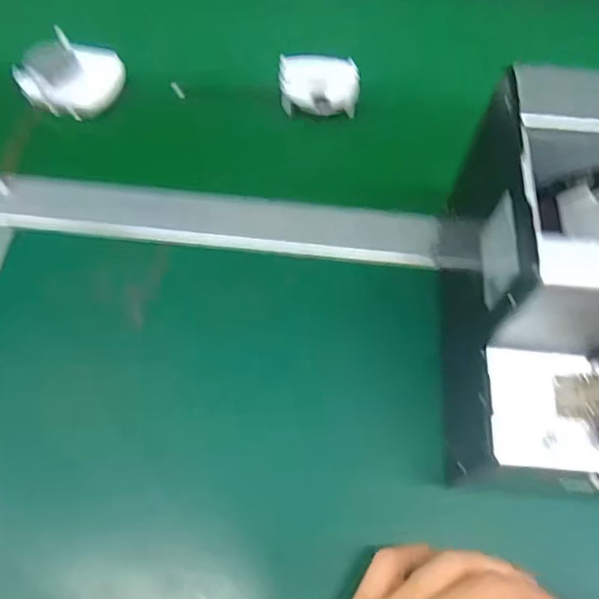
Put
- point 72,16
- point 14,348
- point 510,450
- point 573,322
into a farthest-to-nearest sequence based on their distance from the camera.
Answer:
point 72,16, point 14,348, point 573,322, point 510,450

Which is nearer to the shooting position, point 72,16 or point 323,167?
point 323,167

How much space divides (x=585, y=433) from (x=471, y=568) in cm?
8.1

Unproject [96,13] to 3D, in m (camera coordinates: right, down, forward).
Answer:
(-0.626, -0.880, 1.747)

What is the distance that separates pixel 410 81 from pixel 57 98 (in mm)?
626

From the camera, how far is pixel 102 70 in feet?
1.529

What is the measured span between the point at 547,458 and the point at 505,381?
0.125 ft

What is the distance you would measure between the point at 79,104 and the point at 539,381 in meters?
0.399

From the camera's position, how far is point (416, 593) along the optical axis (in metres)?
0.246

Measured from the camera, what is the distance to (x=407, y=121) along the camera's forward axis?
92.5 centimetres

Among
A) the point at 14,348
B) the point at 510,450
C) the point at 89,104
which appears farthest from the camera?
the point at 89,104

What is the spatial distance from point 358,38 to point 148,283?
0.652m

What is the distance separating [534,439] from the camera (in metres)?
0.259

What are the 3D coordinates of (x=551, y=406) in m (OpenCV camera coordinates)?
(0.119, 0.050, 0.268)

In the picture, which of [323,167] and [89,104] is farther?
[323,167]

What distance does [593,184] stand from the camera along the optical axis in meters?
0.290

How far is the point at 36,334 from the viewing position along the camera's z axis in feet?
1.182

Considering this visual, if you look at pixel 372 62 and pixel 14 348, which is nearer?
pixel 14 348

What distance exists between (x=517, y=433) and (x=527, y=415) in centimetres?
1.1

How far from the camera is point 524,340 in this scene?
297 millimetres

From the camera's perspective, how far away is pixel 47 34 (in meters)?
1.668

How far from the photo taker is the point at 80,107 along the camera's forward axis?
1.499 ft

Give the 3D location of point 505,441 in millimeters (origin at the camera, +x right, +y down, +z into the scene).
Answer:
(93, 64, 257)
